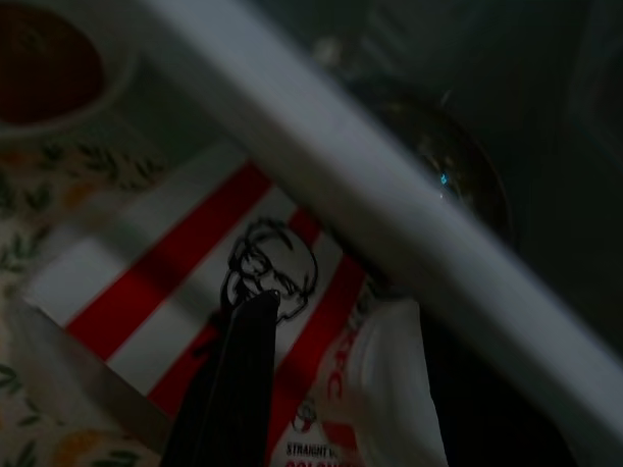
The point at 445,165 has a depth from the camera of 12 inches.
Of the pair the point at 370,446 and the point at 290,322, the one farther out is the point at 290,322.
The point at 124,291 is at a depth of 5 inches.
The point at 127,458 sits 8 inches from the camera.
